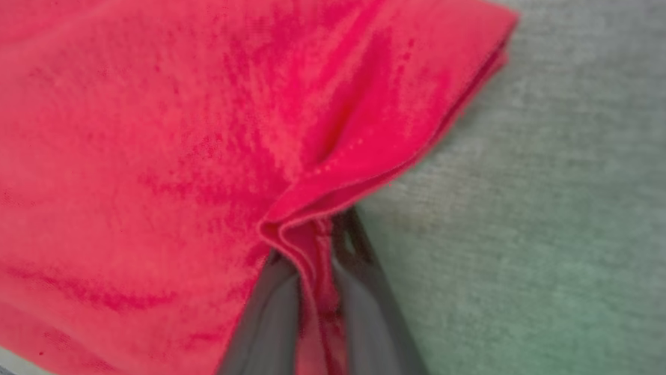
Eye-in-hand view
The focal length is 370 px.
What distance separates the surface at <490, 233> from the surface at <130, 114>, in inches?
I get 4 in.

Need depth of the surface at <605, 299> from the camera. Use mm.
About 77 mm from the camera.

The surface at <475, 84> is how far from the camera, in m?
Depth: 0.07 m.

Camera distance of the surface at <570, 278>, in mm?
Estimated at 79 mm.

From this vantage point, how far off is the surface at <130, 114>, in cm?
10 cm.

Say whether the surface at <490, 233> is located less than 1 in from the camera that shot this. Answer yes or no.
No.

